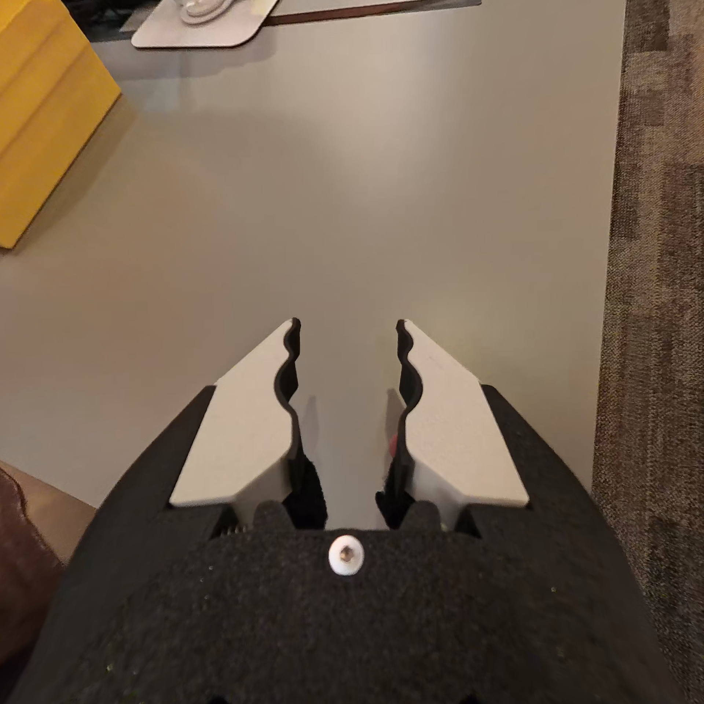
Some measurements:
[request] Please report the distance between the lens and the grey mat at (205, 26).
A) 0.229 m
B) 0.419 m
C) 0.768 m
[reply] B)
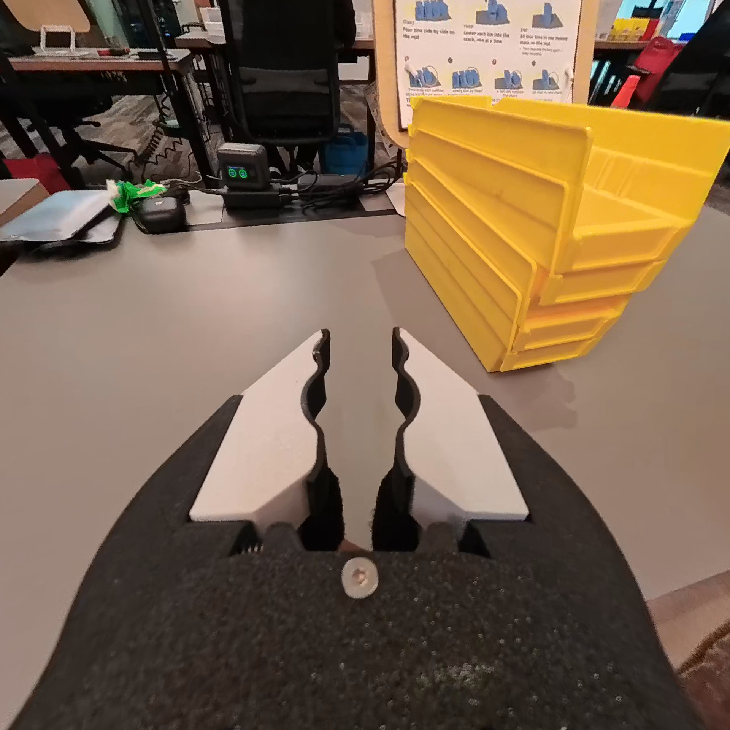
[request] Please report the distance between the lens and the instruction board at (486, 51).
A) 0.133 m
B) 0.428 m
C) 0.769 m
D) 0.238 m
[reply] B)
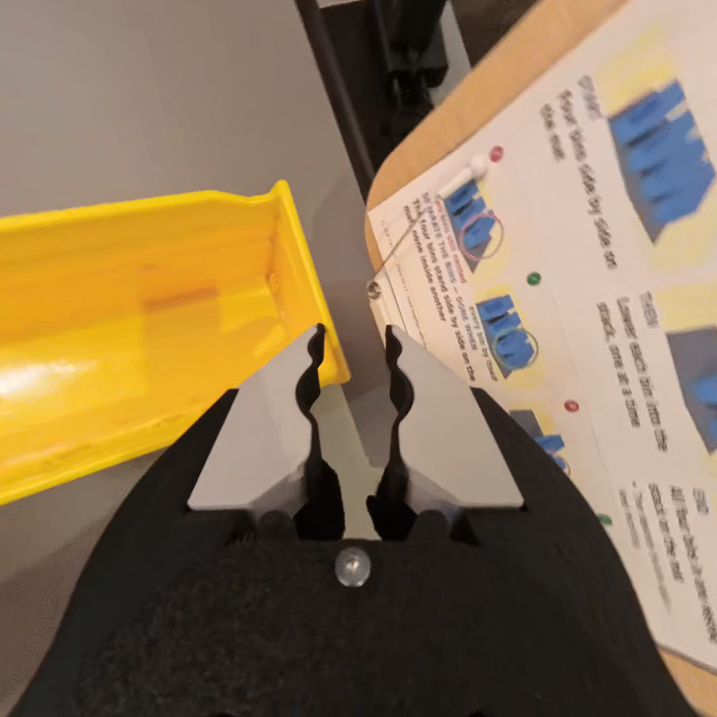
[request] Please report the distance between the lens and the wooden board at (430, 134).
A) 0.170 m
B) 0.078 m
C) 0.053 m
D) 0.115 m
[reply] A)
